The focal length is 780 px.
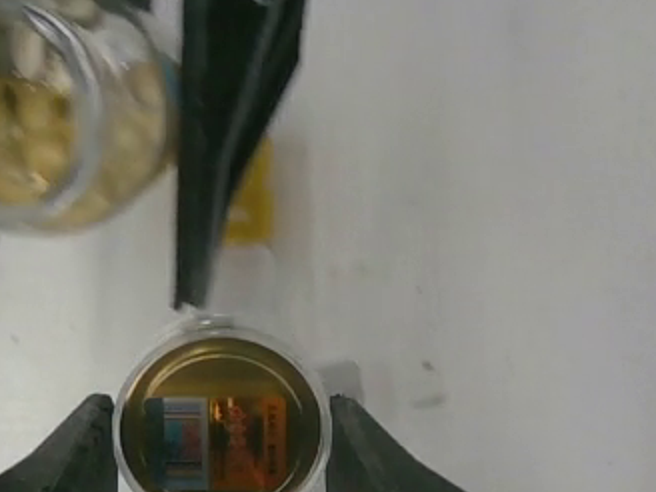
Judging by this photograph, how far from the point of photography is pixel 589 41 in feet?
1.34

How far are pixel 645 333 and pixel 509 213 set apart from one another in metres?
0.08

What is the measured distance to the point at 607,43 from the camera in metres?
0.41

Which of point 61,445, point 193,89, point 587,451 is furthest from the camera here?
point 587,451

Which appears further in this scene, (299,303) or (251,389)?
(299,303)

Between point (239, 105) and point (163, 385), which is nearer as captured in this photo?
point (163, 385)

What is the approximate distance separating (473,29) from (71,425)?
33.5cm

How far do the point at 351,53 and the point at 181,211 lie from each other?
24.1cm

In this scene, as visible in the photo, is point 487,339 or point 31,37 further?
point 487,339

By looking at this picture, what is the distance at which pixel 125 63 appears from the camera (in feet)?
0.44

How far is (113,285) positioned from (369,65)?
165 millimetres

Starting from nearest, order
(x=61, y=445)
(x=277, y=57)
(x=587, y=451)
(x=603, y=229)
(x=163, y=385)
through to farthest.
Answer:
(x=61, y=445) → (x=163, y=385) → (x=277, y=57) → (x=587, y=451) → (x=603, y=229)

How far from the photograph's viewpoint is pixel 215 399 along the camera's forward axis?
0.439 feet

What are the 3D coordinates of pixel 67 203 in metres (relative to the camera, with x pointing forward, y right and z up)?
(0.120, -0.041, 0.007)

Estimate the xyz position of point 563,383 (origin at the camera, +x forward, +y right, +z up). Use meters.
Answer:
(0.360, 0.105, -0.062)

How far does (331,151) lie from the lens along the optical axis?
0.38 m

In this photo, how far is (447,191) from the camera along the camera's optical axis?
381 mm

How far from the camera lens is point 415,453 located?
0.34 metres

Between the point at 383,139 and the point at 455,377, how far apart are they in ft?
0.39

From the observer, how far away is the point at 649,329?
0.37 metres

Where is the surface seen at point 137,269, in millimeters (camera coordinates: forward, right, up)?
(359, -90, -11)

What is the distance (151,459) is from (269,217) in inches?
8.55

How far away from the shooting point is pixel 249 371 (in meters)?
0.13
